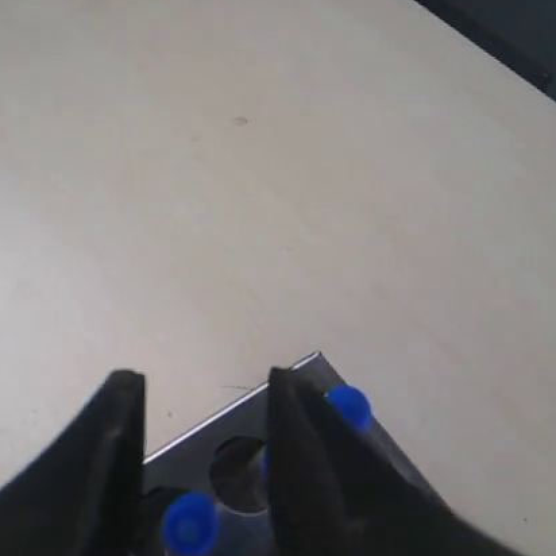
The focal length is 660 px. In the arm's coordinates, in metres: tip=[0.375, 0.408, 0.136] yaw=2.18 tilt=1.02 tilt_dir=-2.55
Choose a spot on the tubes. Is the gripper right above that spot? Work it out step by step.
Tubes: at (189, 525)
Spot straight below the gripper: (200, 483)
Gap right in the image ~ -0.001 m
Gap up in the image ~ -0.009 m
Image right, in the arm's axes = (cos(yaw), sin(yaw)) = (cos(2.18), sin(2.18)) = (-0.572, 0.820)
Image up, in the arm's axes = (-sin(yaw), cos(yaw)) = (-0.820, -0.572)
Move = gap right * image right + gap up * image up = -0.001 * (-0.572, 0.820) + (-0.009) * (-0.820, -0.572) = (0.008, 0.004) m
Target = tip + move = (0.375, 0.408) + (0.008, 0.004) = (0.383, 0.412) m
Length of the move = sqrt(0.008**2 + 0.004**2) = 0.009 m
Lined up (within 0.02 m)? 0.009 < 0.02, so yes
